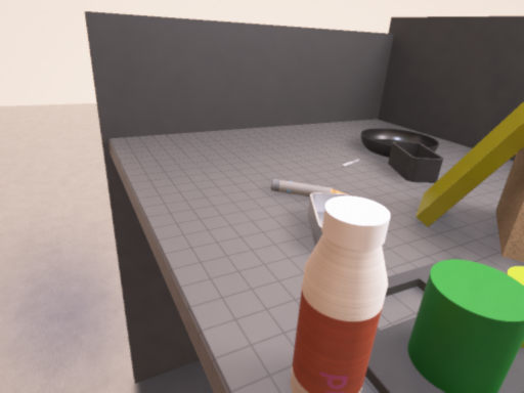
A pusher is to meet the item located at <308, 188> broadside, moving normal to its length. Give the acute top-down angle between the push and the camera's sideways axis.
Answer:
76 degrees.
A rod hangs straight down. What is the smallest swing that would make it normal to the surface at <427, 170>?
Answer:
90 degrees.
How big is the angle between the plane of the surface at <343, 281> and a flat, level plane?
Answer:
71 degrees.
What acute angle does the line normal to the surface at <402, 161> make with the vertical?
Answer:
90 degrees.
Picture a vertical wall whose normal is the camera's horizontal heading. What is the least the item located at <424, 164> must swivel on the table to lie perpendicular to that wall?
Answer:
4 degrees.
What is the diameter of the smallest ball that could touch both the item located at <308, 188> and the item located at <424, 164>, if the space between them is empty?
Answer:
138 millimetres.
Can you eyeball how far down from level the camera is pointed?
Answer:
25 degrees.
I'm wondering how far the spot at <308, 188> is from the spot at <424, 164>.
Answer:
197 millimetres.
